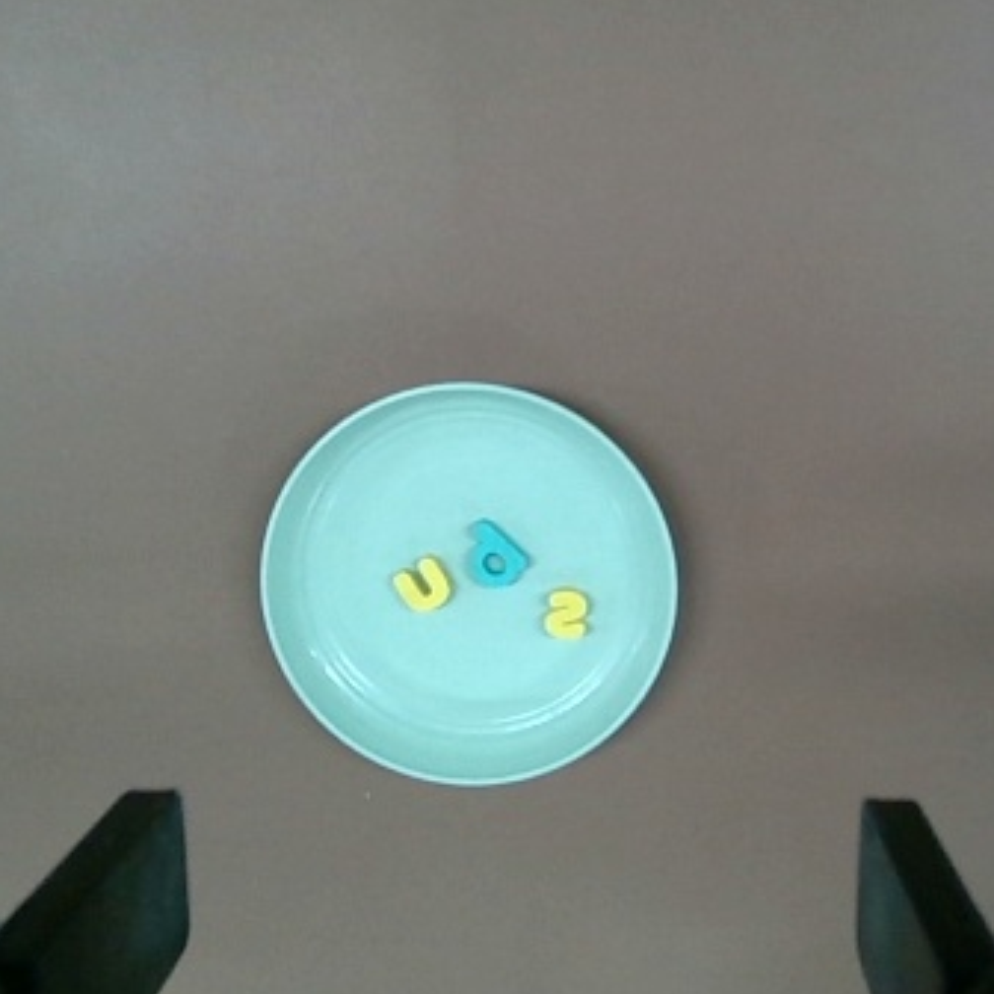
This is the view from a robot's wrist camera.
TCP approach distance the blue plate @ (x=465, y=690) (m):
0.398
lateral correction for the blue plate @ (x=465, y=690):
left
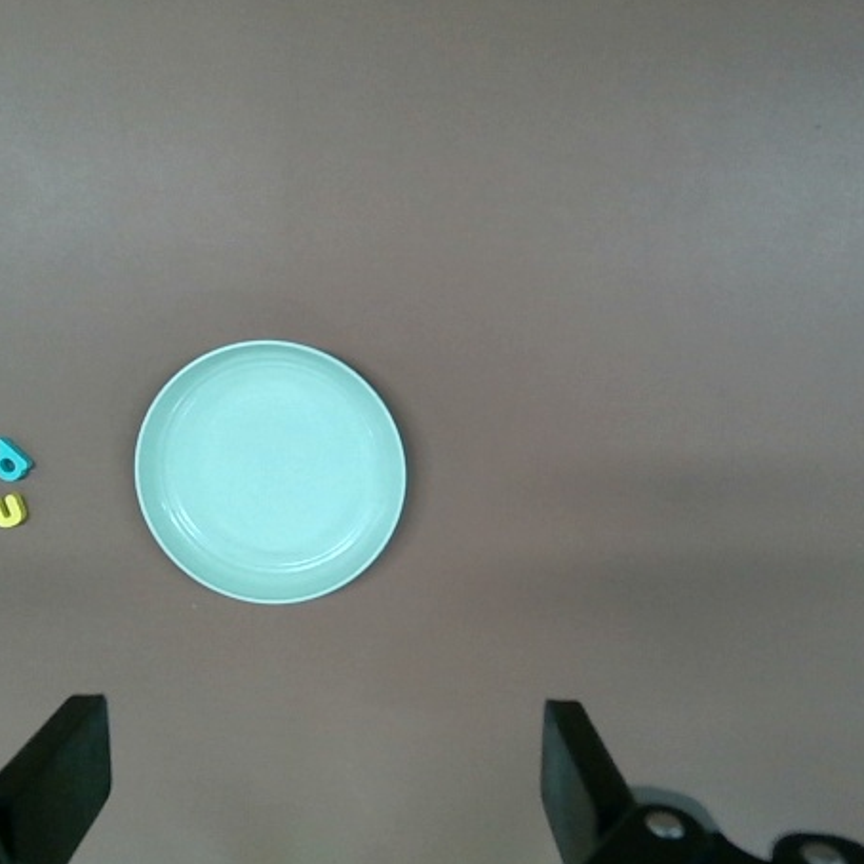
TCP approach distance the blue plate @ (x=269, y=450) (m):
0.396
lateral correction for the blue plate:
left
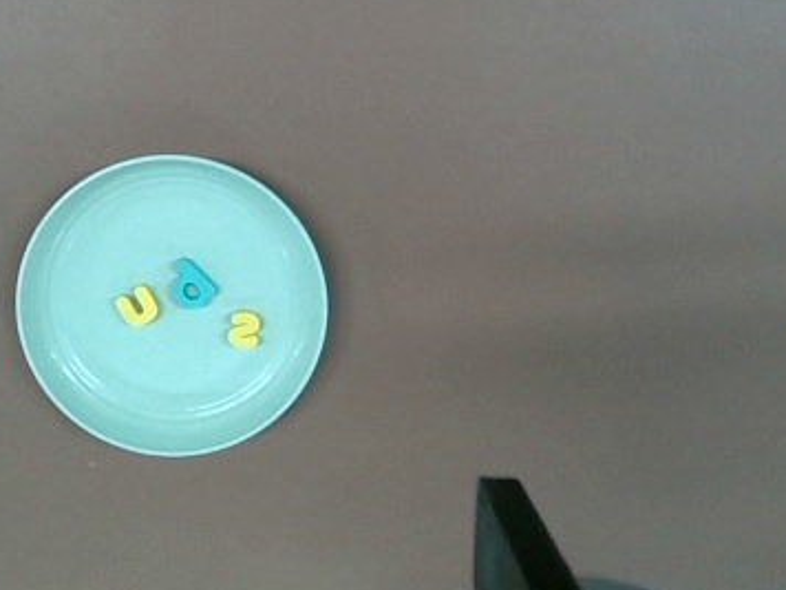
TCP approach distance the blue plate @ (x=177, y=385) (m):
0.399
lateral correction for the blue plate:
left
